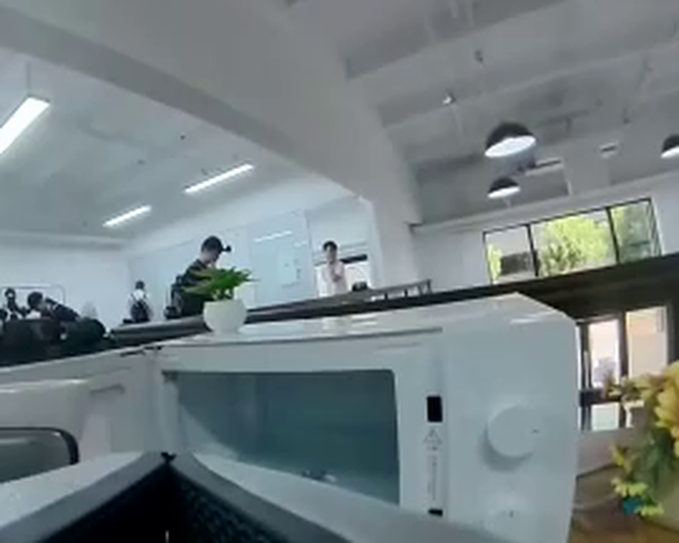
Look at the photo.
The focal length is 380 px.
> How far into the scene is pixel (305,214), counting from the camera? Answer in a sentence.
The depth of pixel (305,214) is 5.343 m.
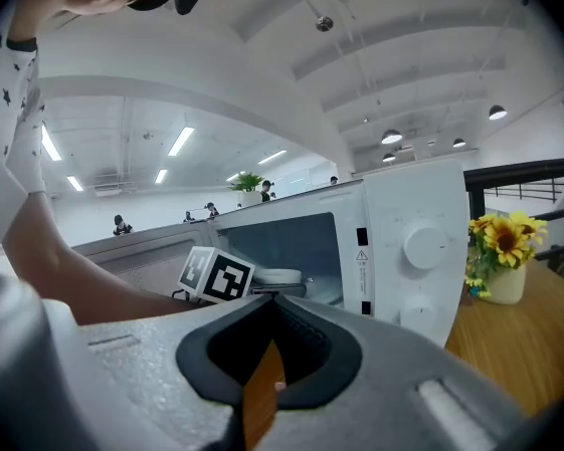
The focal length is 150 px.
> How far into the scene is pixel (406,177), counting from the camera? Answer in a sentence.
The depth of pixel (406,177) is 0.110 m.
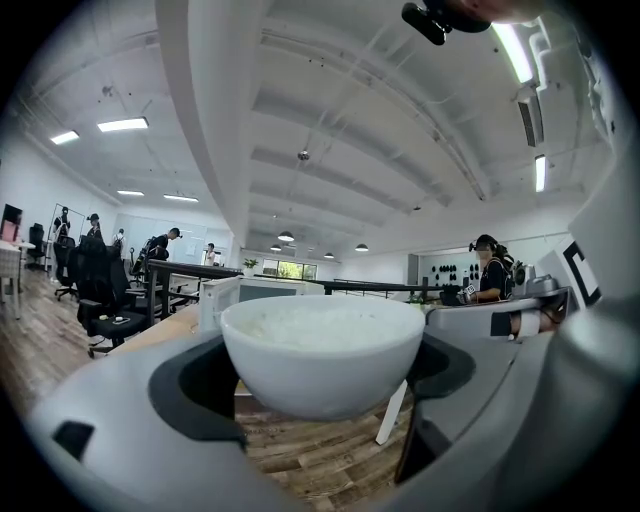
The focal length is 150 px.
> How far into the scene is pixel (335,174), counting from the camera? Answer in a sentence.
The depth of pixel (335,174) is 3.706 m.
